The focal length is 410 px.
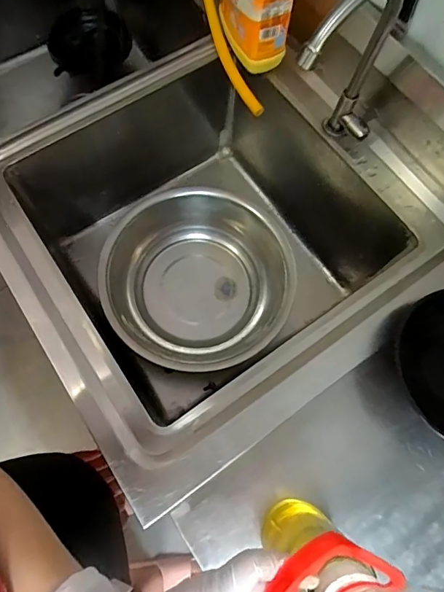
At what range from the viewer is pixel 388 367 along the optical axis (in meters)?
0.595

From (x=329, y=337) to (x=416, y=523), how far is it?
0.795ft

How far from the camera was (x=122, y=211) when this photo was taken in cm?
87.9

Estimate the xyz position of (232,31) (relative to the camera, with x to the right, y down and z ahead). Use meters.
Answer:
(0.017, -0.425, 0.645)

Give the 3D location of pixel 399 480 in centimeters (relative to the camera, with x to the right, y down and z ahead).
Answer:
(22.8, 23.8, 56.2)

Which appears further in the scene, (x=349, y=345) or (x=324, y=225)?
(x=324, y=225)

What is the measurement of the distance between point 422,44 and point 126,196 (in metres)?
0.584

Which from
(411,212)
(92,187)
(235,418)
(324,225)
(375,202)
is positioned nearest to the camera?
(235,418)

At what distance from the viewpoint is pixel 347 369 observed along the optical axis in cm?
53.4

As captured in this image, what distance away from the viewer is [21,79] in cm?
96.2

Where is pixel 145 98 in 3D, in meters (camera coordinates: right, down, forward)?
(-0.131, -0.338, 0.682)

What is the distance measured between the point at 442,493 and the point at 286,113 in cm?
72.4

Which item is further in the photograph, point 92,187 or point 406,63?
point 92,187

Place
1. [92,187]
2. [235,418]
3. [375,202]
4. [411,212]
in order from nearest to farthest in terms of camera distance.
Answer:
[235,418], [411,212], [375,202], [92,187]

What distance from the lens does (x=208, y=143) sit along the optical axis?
90.6 centimetres

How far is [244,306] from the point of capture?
84.4 cm

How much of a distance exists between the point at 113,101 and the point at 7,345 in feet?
2.801

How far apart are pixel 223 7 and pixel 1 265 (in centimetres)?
54.2

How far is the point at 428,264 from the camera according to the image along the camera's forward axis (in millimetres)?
595

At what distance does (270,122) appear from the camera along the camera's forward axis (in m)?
0.905

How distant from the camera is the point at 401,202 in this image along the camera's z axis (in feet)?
2.131

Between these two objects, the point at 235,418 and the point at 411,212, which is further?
the point at 411,212

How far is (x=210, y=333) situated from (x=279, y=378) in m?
0.310
